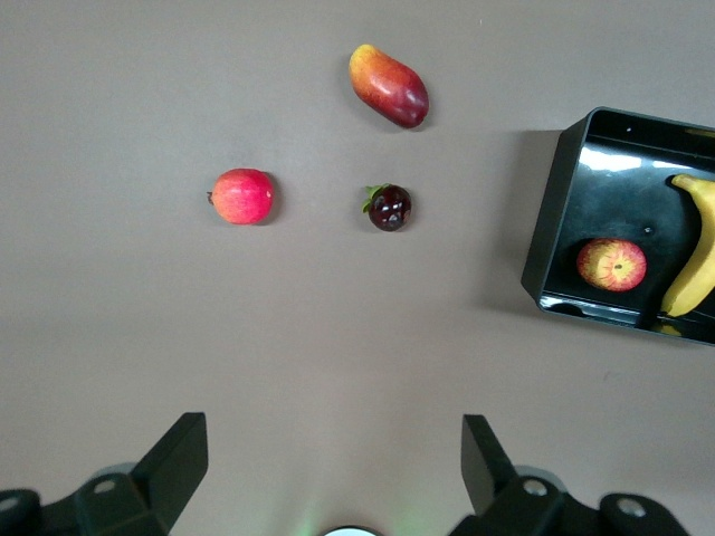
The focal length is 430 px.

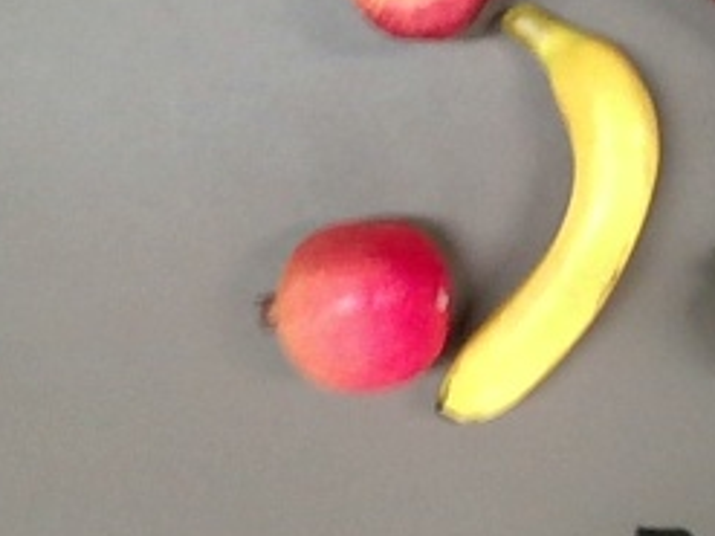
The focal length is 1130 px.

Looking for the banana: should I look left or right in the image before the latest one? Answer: right
